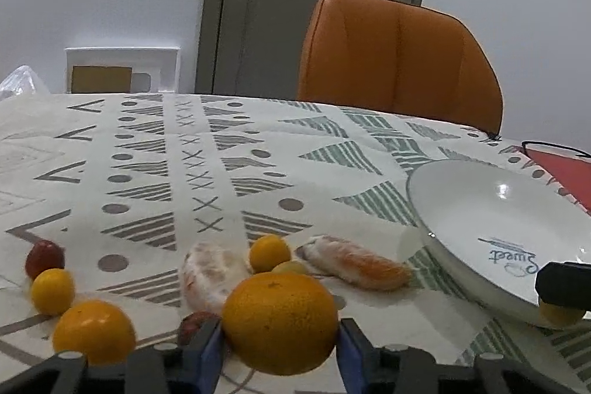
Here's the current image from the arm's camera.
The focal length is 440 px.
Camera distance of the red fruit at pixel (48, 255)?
21.4 cm

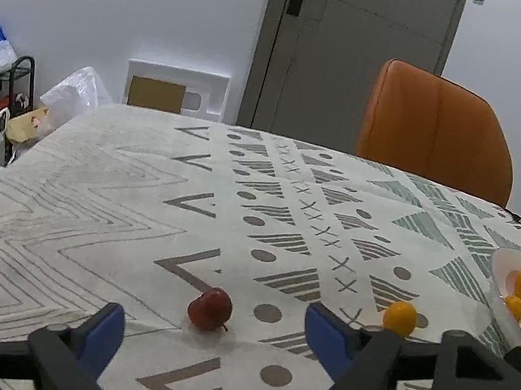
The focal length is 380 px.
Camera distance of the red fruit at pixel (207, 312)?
20.3 cm

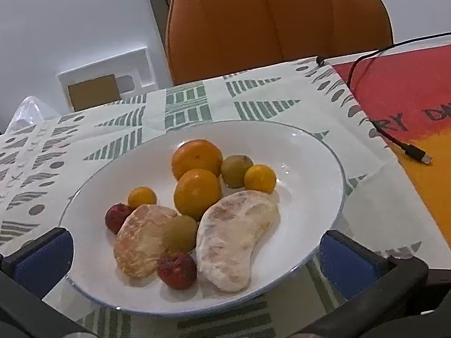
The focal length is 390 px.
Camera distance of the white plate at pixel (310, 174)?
26.7 cm

